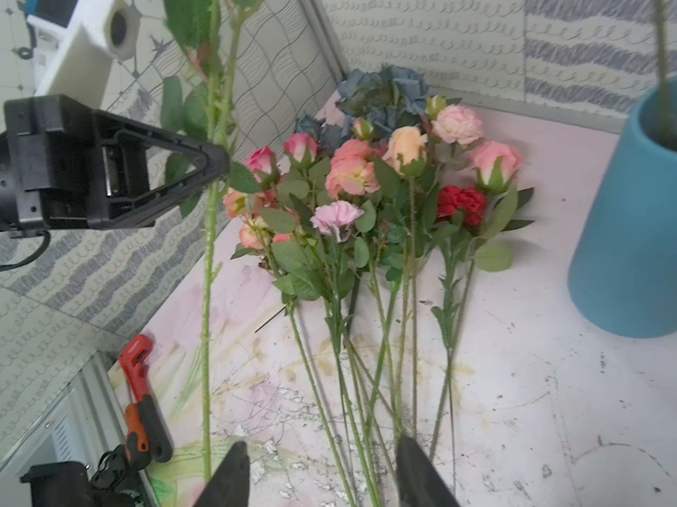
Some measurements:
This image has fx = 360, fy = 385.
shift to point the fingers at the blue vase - right 0.210 metres; up 0.015 metres
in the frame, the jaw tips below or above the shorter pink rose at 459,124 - below
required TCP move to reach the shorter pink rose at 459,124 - right 0.171 metres; up 0.027 metres; forward 0.400 metres
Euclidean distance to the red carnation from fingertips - 0.376 metres
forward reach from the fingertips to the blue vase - 0.138 metres
